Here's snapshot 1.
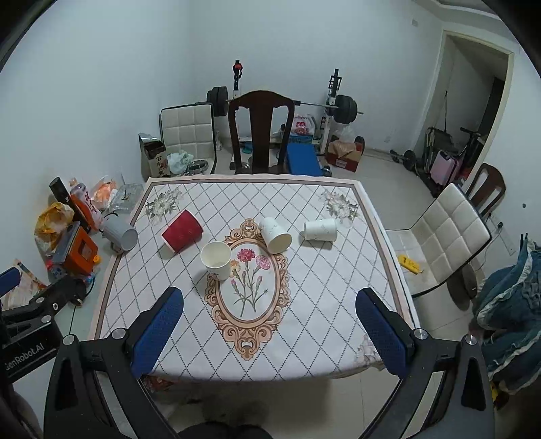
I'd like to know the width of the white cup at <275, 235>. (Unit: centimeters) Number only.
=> 6.5
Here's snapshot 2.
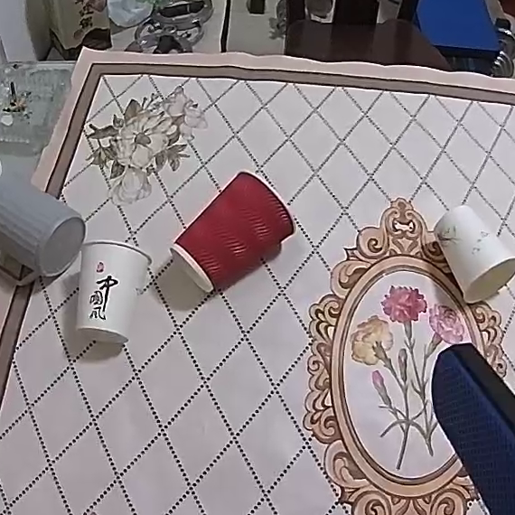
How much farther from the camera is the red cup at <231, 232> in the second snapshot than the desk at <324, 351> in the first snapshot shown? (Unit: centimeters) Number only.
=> 13.5
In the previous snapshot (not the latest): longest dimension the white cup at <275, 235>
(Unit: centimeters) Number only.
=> 10.6
